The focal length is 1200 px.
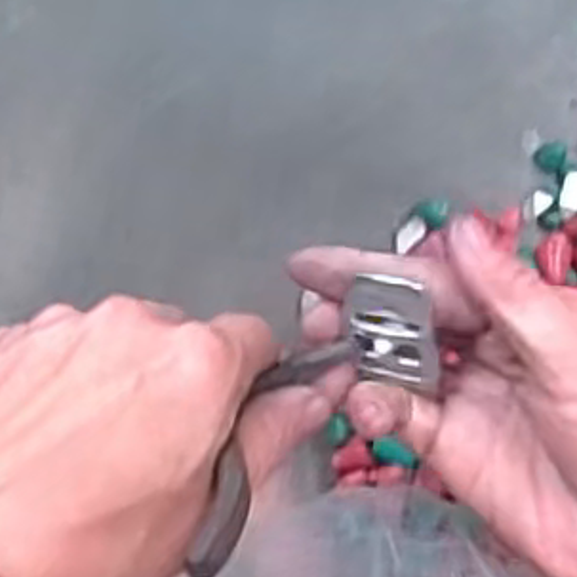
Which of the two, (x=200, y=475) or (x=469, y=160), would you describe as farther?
(x=469, y=160)

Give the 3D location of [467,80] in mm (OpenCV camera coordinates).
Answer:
(69, -80, 467)

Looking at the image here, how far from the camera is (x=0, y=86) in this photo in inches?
17.91

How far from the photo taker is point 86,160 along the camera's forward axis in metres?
0.469

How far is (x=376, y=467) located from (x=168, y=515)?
0.197 metres

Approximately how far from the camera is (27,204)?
46.9 centimetres

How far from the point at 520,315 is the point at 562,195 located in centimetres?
14.5

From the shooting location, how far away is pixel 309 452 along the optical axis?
0.462 meters

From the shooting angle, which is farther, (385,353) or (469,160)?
(469,160)

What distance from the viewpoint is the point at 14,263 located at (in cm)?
47.2

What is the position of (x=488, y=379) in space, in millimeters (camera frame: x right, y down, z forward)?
(60, 28, 369)

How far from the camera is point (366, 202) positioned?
466mm

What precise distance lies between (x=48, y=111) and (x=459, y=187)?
0.162 metres

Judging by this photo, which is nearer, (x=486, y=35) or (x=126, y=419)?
(x=126, y=419)

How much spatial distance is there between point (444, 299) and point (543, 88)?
15.0 cm

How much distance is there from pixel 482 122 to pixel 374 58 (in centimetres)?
4.9

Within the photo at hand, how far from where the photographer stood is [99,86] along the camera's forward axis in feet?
1.521

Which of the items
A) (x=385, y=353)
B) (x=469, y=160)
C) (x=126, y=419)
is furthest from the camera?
(x=469, y=160)

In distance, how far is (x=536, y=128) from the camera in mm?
470

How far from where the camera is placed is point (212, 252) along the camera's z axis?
47.6 cm

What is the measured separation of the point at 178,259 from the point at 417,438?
15.1 centimetres

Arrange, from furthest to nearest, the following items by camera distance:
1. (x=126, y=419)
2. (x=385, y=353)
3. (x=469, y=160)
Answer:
(x=469, y=160)
(x=385, y=353)
(x=126, y=419)

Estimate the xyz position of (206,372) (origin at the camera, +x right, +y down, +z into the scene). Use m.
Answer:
(-0.020, 0.020, 0.289)
